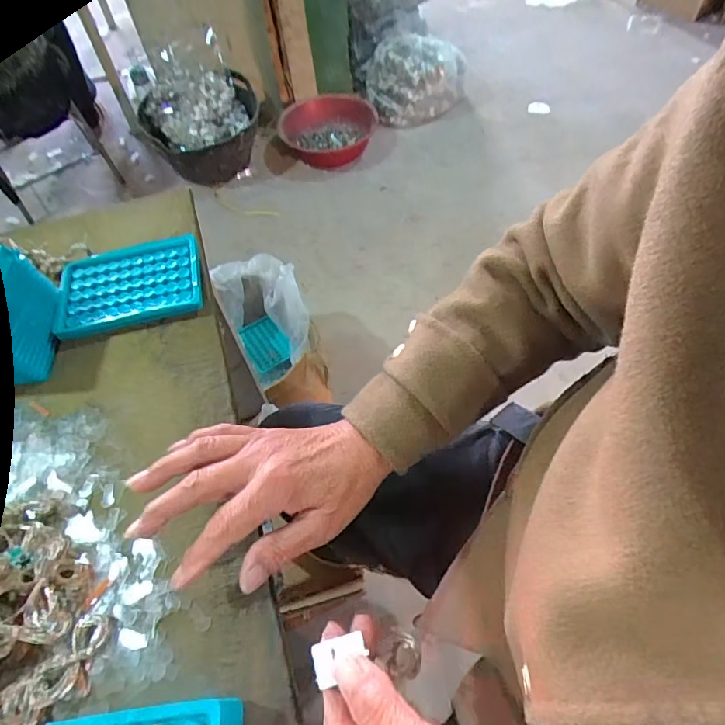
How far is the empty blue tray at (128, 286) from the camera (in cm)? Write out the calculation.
Endpoints: (59, 303), (201, 270)
Real size ≈ 14.4 cm
Size in the image = √((201 - 59)² + (303 - 270)²) = 146 px
Focal length ≈ 470 px
Depth = focal length · real size / size in the image = 470 · 14.4 / 146 = 46.4 cm
